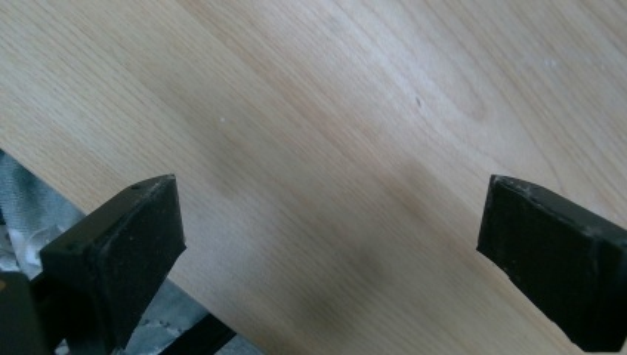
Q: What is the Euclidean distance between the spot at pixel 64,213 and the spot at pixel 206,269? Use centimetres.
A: Somewhere around 6.0 centimetres.
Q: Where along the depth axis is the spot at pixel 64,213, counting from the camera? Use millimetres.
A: Looks like 125 millimetres.
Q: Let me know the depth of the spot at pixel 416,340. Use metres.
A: The camera is 0.127 metres from the spot at pixel 416,340.
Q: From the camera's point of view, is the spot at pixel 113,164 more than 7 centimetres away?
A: yep
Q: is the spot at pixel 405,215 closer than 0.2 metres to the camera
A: yep
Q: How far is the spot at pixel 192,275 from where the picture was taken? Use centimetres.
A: Depth: 12.3 centimetres.
